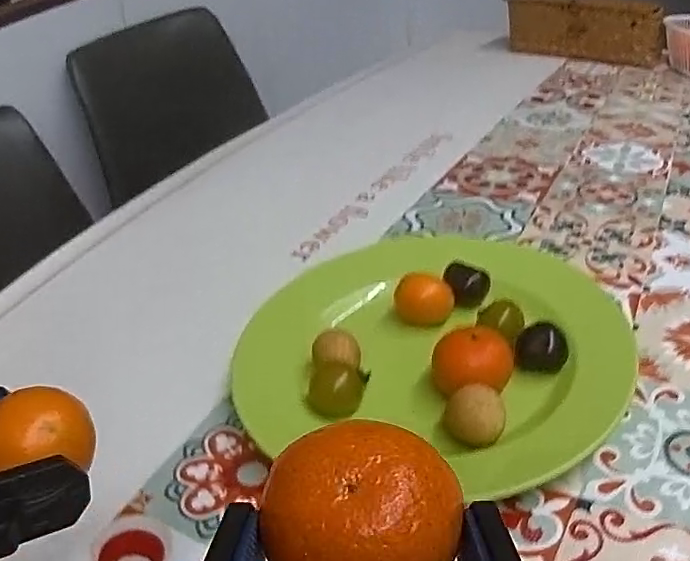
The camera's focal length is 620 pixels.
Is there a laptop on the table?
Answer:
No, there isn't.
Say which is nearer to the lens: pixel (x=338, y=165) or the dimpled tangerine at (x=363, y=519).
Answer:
the dimpled tangerine at (x=363, y=519)
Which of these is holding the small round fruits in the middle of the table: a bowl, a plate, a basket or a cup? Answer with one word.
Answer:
Plate
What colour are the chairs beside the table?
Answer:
Black or dark grey
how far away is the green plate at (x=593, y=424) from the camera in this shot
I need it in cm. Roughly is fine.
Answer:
26 centimetres
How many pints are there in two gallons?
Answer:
There are 16 pints in two gallons.
